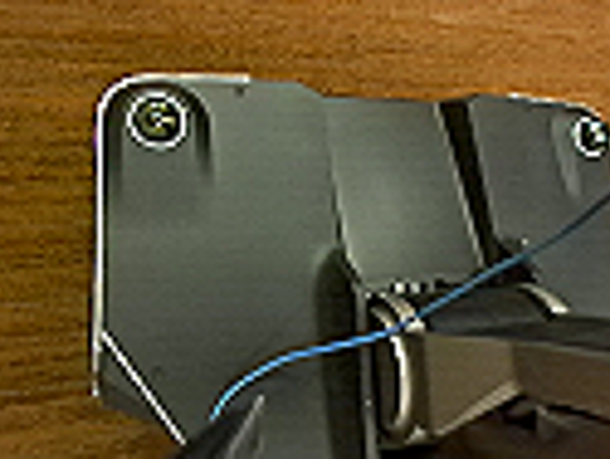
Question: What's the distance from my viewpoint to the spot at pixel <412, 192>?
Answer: 53.4 cm.

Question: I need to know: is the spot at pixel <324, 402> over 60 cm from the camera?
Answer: Nope.

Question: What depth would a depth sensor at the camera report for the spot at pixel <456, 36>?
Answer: 89.1 cm.

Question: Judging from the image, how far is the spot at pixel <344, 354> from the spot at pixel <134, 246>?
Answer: 21.9 cm.

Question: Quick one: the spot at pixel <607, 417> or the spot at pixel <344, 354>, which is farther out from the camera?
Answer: The spot at pixel <344, 354>.

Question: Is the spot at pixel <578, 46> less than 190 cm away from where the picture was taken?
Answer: Yep.

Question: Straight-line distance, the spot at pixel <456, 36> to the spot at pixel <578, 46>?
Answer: 32.3 cm.

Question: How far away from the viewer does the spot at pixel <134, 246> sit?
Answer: 41.1 cm.

